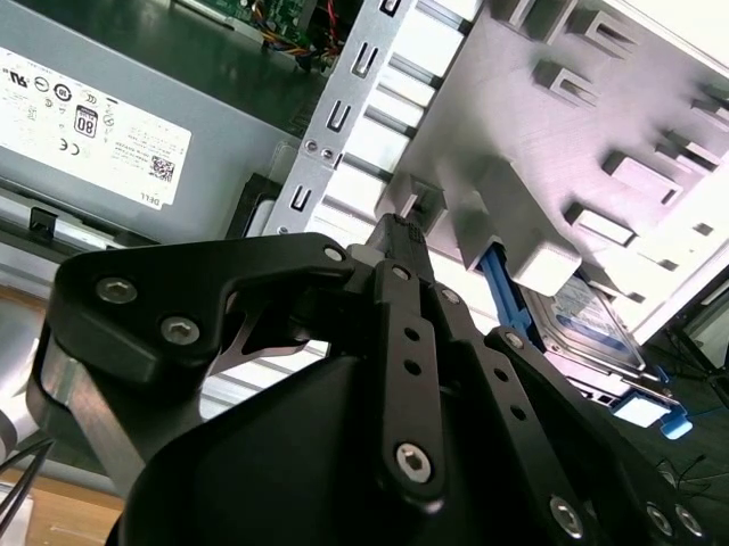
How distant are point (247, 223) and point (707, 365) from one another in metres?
1.37

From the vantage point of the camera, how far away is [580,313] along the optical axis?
306 millimetres

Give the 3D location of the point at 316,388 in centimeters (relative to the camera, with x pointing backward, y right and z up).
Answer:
(-7.8, -0.8, -2.1)

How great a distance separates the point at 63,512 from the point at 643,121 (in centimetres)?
106.5

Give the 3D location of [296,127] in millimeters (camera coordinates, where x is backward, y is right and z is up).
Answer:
(-198, -29, 63)

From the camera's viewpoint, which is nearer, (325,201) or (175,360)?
(175,360)

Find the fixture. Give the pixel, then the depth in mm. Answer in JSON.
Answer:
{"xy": [535, 126], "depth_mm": 332}

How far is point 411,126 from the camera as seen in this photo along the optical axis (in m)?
0.34

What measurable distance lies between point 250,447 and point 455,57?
0.32m

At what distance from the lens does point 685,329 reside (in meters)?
1.33

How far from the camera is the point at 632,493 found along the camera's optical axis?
0.08 m

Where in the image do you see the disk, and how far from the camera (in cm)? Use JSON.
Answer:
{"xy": [587, 320], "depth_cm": 30.3}

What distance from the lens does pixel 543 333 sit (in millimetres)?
260

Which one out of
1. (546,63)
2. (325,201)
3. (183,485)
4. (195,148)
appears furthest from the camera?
(325,201)

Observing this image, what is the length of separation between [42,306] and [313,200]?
0.39 meters

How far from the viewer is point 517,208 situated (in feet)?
0.91

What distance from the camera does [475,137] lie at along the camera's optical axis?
0.34 meters

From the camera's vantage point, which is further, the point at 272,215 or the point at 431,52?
the point at 431,52

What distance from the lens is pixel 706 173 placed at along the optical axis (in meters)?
0.32
